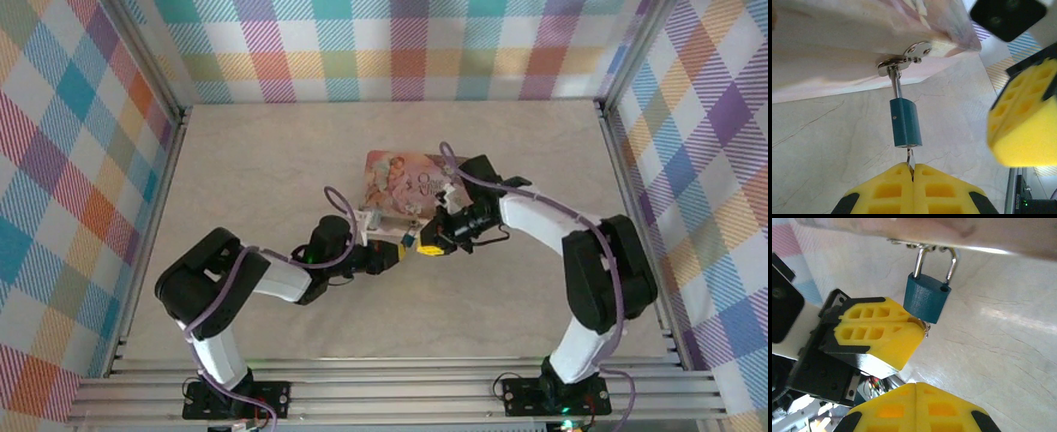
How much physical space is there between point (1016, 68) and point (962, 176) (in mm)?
157

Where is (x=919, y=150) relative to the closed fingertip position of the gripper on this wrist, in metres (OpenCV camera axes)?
(0.008, 0.011, 0.096)

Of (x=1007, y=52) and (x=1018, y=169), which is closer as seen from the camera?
(x=1018, y=169)

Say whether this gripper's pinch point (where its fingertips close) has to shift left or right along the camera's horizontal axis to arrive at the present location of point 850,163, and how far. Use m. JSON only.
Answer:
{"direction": "left", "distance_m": 0.046}

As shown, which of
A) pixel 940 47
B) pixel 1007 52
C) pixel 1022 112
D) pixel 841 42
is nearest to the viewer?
pixel 841 42

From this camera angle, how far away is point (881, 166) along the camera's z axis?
0.146 m

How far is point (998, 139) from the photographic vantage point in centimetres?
9.2

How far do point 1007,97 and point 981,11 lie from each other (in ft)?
0.231

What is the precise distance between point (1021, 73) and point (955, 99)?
182mm

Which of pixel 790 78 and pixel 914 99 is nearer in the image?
pixel 790 78

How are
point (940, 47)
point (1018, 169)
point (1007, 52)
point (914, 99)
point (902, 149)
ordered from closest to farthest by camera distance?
point (940, 47) → point (902, 149) → point (914, 99) → point (1018, 169) → point (1007, 52)

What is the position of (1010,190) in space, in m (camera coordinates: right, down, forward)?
(0.211, 0.177, 0.368)

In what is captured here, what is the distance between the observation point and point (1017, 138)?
0.280 feet

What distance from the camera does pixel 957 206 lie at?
5.8cm

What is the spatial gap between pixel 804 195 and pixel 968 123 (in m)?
0.267

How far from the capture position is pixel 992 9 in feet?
0.421

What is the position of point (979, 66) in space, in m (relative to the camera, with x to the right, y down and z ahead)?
(0.194, -0.118, 0.502)

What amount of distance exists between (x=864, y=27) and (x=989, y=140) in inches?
3.34

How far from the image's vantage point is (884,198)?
0.061 metres

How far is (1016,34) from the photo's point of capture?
5.27 inches

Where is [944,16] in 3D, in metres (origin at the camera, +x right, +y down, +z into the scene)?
(0.022, -0.062, 0.119)

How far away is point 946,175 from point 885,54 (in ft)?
0.213

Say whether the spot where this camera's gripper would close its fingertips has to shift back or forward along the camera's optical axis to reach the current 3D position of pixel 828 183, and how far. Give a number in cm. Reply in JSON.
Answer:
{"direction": "forward", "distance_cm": 1.8}

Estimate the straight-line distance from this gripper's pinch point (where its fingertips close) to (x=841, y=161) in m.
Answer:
0.058

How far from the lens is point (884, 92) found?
6.92 inches

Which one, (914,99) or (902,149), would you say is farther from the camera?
(914,99)

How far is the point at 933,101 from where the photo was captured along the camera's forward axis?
0.243 meters
